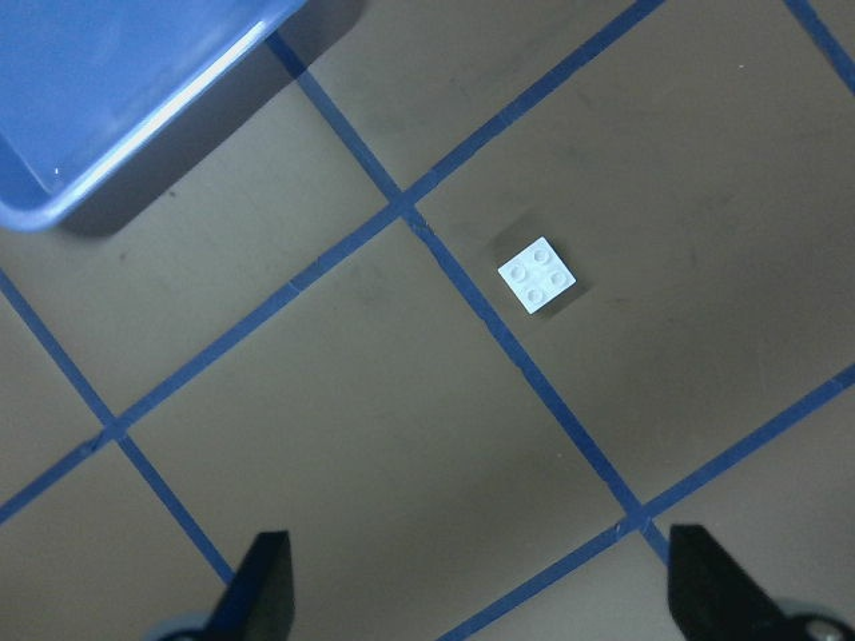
Along the line the hand is pointing, how far ahead of the fingertips does the white block lie (millimetres)? Just the number.
195
How do I reposition the tool tip sideways and up or down so it's aimed at the white block (millimetres)? Just the number. Positive means left and down.
-47, -62
